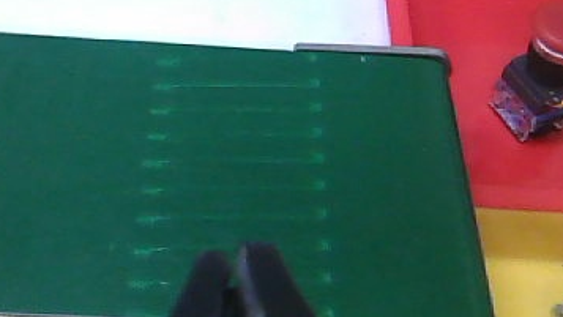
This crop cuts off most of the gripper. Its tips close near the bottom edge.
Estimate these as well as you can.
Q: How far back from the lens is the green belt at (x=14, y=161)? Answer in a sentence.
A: The green belt at (x=14, y=161) sits 13.4 inches from the camera.
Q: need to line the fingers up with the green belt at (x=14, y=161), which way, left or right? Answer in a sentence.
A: To bring the tool in line with the green belt at (x=14, y=161), nudge it left.
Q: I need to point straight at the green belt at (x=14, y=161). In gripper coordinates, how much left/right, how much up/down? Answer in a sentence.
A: The sideways and vertical offset from the gripper's axis to the green belt at (x=14, y=161) is 3.9 inches left and 3.0 inches down.
